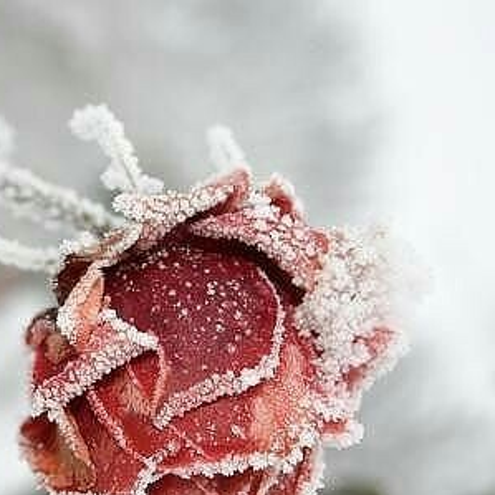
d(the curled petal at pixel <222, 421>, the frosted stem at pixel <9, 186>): 5.6 centimeters
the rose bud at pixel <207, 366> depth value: 24.1 centimeters
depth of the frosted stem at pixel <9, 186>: 27.9 centimeters
